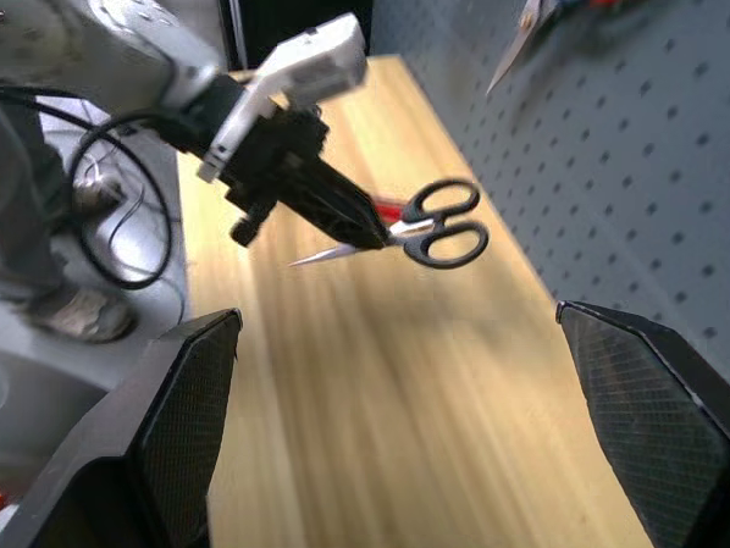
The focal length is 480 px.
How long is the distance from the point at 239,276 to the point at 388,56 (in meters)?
0.384

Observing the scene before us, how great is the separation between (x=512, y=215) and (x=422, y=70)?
0.771ft

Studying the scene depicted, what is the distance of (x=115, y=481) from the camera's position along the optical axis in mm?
61

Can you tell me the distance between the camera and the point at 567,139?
1.095 ft

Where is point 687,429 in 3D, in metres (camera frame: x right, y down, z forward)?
(0.045, 0.022, 0.067)

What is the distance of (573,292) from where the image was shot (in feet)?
1.175

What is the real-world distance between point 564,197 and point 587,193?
0.079 feet

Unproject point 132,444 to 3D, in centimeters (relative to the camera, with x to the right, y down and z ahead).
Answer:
(-3.0, 2.2, 6.1)

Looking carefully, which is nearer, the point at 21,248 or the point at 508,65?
the point at 508,65

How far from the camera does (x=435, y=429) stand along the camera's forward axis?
1.062ft

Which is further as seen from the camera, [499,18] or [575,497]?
[499,18]

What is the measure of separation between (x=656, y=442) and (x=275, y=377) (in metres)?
0.291

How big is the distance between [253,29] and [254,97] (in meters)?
0.665

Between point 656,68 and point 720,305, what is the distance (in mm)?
128

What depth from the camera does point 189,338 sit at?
0.081 metres

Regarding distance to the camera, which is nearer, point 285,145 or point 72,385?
point 285,145

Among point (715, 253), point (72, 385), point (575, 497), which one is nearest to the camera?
point (715, 253)

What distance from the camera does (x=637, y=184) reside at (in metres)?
0.284

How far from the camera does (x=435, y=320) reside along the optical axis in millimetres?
375

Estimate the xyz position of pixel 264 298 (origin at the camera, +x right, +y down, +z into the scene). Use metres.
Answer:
(-0.080, 0.019, 0.379)

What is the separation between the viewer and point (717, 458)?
0.062m

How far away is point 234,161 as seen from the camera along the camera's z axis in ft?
0.850

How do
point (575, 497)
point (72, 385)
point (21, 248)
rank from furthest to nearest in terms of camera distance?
point (21, 248) → point (72, 385) → point (575, 497)
